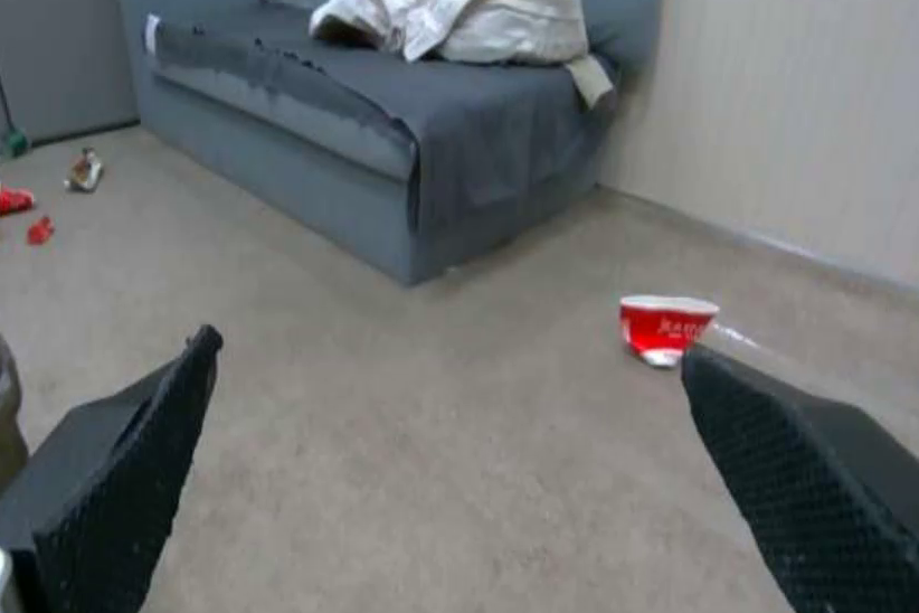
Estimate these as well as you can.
* **the crushed red cup at column 661, row 326 span:** 13 centimetres
* **the crushed red cup at column 661, row 326 camera distance:** 91 centimetres
